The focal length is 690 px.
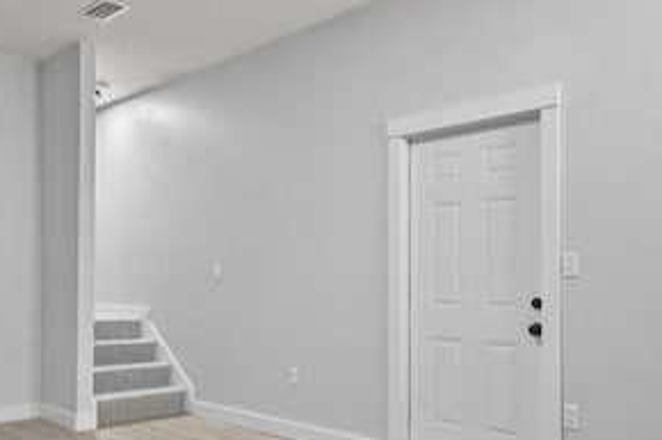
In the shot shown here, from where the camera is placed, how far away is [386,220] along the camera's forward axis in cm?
430

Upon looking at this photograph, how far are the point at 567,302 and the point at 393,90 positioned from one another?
1.72 m

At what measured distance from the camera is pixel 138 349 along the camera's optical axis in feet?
19.2

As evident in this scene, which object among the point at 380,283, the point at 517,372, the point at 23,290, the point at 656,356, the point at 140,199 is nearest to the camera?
the point at 656,356

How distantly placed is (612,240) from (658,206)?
0.82 ft

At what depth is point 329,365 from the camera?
180 inches

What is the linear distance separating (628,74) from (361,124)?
1.70m

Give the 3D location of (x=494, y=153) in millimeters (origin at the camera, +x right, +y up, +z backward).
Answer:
(900, 353, -3871)

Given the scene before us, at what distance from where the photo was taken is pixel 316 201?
477 cm

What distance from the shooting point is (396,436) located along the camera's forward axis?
4.08 metres

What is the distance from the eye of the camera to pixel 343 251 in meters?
4.57

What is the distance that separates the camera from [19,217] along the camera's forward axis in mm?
5462

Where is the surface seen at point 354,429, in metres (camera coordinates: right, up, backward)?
(0.16, -1.37, -4.35)

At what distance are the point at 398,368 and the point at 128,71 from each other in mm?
3500

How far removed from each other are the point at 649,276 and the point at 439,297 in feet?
4.03

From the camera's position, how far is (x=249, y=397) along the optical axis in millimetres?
5085

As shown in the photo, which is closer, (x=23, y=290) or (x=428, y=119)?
(x=428, y=119)

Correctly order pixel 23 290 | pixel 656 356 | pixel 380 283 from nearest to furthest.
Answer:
1. pixel 656 356
2. pixel 380 283
3. pixel 23 290

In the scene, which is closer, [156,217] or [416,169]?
[416,169]

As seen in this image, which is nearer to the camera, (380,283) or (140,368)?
(380,283)

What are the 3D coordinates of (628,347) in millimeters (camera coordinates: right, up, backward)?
(1380, -600, -3173)

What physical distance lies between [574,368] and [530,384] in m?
0.30

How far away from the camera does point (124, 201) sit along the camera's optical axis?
21.7 feet
